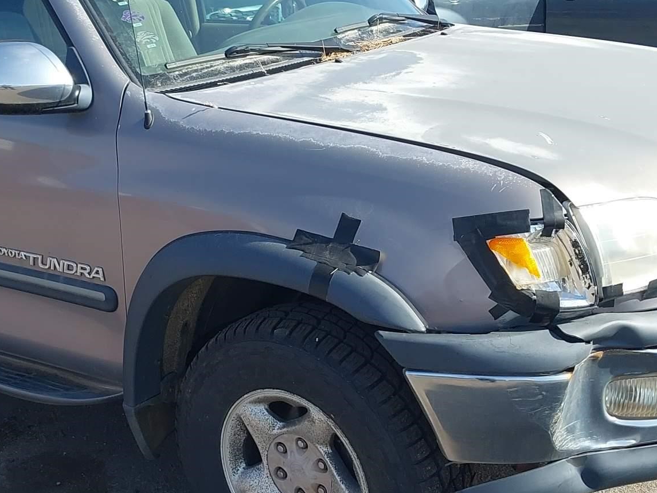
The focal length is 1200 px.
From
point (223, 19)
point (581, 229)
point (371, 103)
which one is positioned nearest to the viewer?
point (581, 229)

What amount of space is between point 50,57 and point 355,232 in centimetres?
109

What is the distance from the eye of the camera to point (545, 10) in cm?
980

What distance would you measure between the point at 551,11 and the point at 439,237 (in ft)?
23.9

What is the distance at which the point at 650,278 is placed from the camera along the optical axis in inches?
117

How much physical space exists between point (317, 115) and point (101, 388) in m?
1.14

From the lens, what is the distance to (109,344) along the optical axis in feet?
11.8

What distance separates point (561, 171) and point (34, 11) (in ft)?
5.74

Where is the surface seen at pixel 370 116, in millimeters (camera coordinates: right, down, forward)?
(109, -348, 3261)

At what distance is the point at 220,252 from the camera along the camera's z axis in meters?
3.15

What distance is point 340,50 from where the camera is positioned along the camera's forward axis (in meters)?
3.95

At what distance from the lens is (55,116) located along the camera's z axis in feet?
11.6

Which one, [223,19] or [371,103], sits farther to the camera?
[223,19]

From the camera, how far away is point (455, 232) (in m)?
2.86

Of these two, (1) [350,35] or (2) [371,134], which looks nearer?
(2) [371,134]

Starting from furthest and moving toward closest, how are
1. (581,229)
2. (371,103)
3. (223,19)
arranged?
1. (223,19)
2. (371,103)
3. (581,229)

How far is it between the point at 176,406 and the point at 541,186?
54.0 inches

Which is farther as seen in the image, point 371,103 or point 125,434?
point 125,434

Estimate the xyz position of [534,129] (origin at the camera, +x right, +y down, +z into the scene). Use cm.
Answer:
(52, -30, 317)

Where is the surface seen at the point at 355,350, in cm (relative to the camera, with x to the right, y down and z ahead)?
(6, 26, 306)

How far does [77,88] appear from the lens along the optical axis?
3.45 metres

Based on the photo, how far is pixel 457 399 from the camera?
287 cm

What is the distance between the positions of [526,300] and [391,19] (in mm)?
1889
